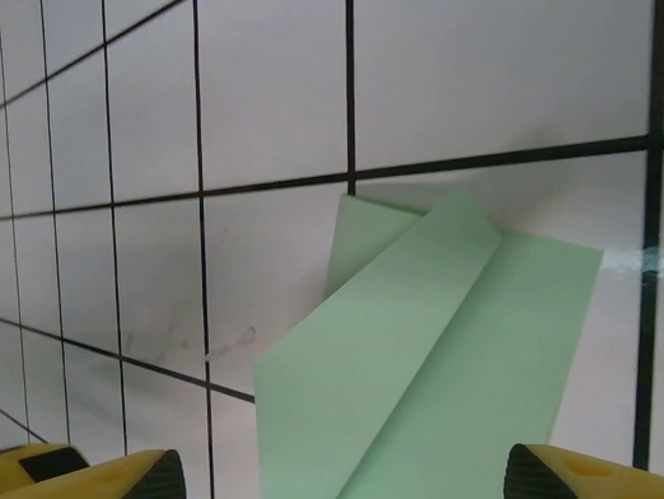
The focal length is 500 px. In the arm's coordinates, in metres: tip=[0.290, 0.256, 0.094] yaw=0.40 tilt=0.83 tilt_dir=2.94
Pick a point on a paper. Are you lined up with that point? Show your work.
Paper: at (394, 400)
Spot straight below the gripper: (522, 389)
Gap right in the picture: about -0.048 m
Gap up in the picture: about -0.010 m
Picture right, in the arm's axes = (cos(yaw), sin(yaw)) = (cos(0.40), sin(0.40)) = (0.921, 0.389)
Picture up, in the arm's axes = (-sin(yaw), cos(yaw)) = (-0.389, 0.921)
Move = gap right * picture right + gap up * picture up = -0.048 * (0.921, 0.389) + (-0.010) * (-0.389, 0.921) = (-0.040, -0.028) m
Target = tip + move = (0.290, 0.256) + (-0.040, -0.028) = (0.250, 0.228) m
Distance to move = sqrt((-0.040)^2 + (-0.028)^2) = 0.049 m
Lined up (within 0.02 m)? 0.049 >= 0.02, so no
